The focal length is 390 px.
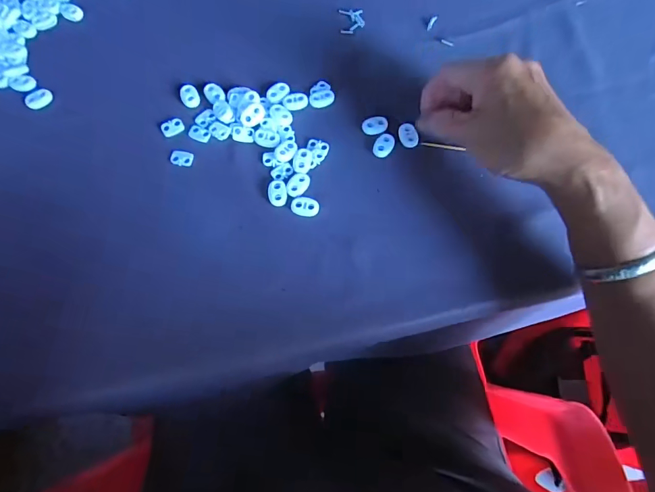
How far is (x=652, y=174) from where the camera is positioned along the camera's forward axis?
1.105 ft

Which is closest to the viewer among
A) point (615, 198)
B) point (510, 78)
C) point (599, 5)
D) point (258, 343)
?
point (615, 198)

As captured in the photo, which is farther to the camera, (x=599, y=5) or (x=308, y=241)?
(x=599, y=5)

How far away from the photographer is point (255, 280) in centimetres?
31.6

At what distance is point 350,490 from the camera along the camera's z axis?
0.369 metres

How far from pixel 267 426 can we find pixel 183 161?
25.8 centimetres

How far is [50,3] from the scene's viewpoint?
38.7cm

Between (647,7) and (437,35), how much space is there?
0.210 meters

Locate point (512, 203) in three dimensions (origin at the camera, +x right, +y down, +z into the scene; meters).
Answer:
(0.150, -0.035, 0.318)

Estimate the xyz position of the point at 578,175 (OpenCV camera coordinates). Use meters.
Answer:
(0.147, -0.041, 0.231)

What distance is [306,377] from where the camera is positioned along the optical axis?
0.409 m

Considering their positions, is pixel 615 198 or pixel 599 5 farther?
pixel 599 5

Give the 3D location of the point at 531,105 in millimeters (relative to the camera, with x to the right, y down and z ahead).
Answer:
(127, -87, 244)

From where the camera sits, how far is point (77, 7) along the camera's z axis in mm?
389

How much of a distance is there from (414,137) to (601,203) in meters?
0.154

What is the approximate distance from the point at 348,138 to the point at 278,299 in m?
0.151

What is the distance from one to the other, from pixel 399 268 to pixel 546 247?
0.118 m

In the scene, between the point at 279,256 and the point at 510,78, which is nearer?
the point at 510,78

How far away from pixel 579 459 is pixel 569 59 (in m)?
0.343

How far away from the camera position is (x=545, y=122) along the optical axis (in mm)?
239

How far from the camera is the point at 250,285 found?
1.039 feet

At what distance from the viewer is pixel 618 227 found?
0.229 meters

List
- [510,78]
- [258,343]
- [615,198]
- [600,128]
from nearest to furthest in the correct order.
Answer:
1. [615,198]
2. [510,78]
3. [258,343]
4. [600,128]
